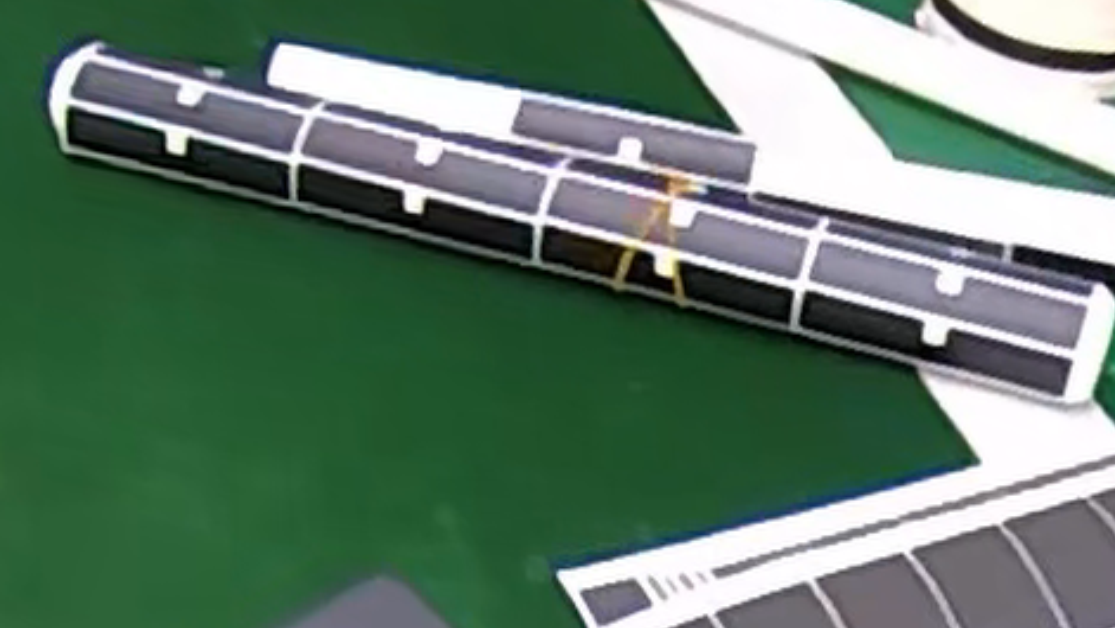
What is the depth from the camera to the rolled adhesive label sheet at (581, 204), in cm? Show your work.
Edges: (53, 80), (1110, 347)
Actual size parallel to the image plane ≈ 29.7 cm
Size in pixels = sqrt((1110 - 53)^2 + (347 - 80)^2) = 1090 px
Focal length ≈ 1850 px
Depth = focal length * actual size / size in pixels = 1850 * 29.7 / 1090 = 50.4 cm
